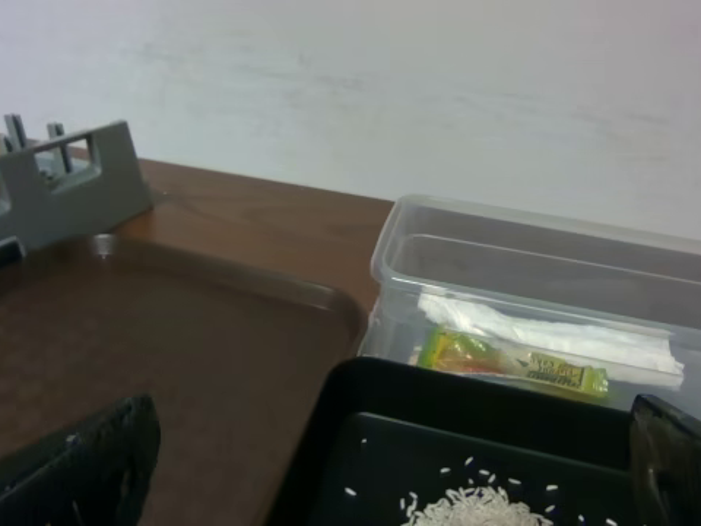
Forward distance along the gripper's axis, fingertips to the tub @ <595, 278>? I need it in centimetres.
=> 26.9
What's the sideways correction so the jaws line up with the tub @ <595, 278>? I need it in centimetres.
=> 16.6 right
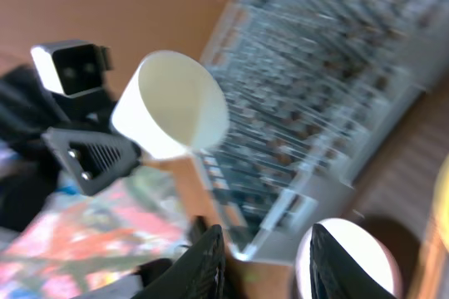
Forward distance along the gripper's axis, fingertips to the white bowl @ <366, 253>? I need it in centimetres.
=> 14.1
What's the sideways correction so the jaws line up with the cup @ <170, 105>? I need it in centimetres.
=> 6.6 left
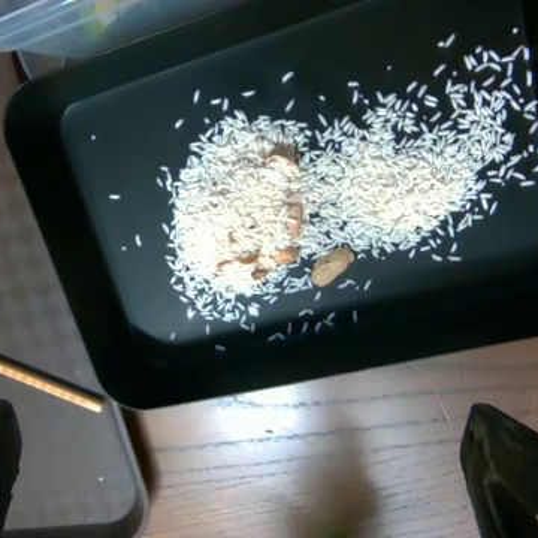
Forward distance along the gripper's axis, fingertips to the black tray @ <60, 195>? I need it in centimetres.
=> 19.5
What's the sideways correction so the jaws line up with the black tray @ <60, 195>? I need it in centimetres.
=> 10.0 left
